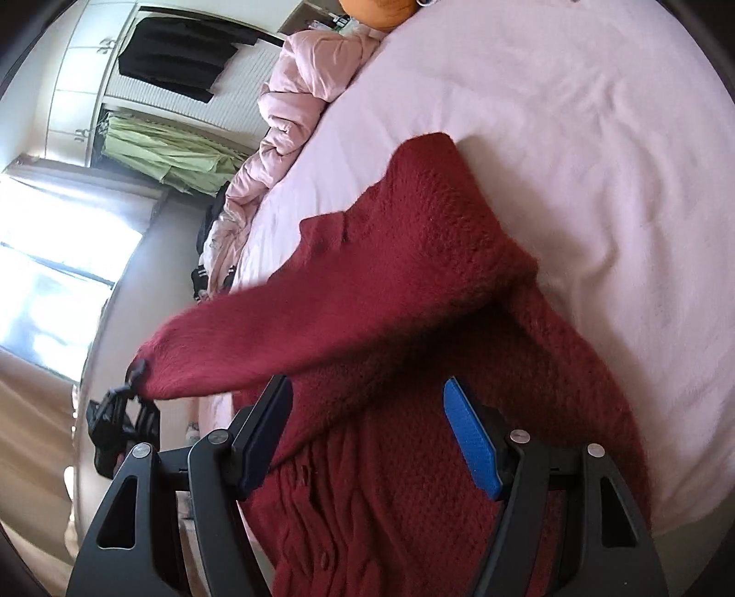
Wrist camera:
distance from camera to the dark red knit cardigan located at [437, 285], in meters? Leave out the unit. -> 0.144
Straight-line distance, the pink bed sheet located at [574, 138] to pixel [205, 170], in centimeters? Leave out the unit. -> 173.7
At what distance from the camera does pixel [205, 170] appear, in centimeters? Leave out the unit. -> 130.0
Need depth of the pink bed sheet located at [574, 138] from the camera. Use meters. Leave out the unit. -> 0.108
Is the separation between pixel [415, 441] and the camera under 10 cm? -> no
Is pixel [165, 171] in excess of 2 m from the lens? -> no
